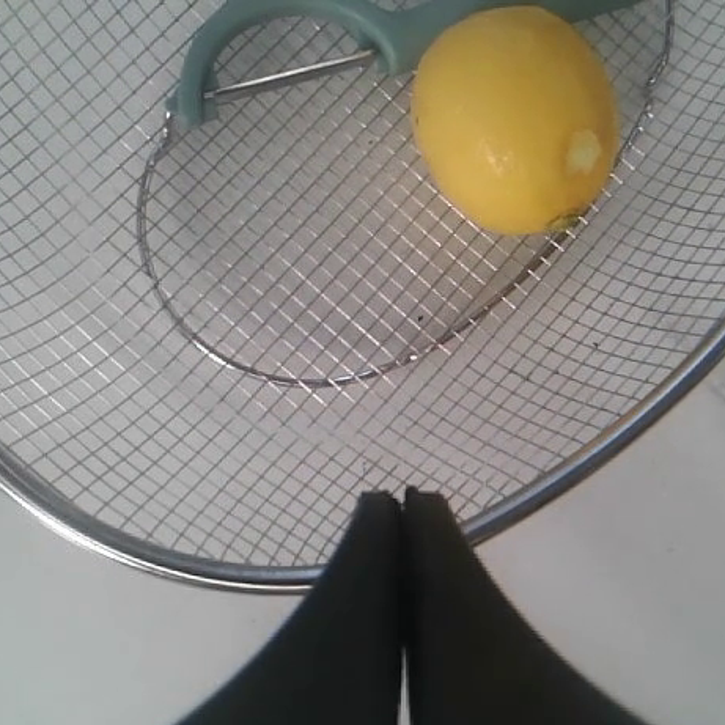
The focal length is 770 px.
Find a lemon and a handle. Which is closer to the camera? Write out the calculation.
Lemon: at (513, 103), depth: about 20.7 cm
Handle: at (398, 35), depth: about 23.7 cm
Compare the depths: 20.7 < 23.7
Answer: lemon
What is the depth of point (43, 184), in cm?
23.3
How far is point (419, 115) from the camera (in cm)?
22.5
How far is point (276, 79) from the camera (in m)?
0.244
